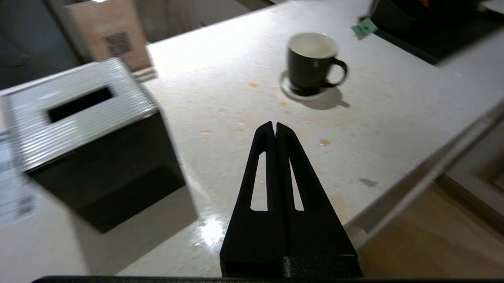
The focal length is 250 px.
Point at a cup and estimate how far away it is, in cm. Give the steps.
Location: (312, 54)
Opposite edges: (315, 33), (319, 92)
Apparent size = √((319 - 315)² + (92 - 33)²) = 59 px
Physical size ≈ 11.4 cm
Depth = focal length × physical size / apparent size = 250 × 11.4 / 59 = 48.3 cm
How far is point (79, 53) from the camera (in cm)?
143.3
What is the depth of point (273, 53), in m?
0.621
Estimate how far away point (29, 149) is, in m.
0.233
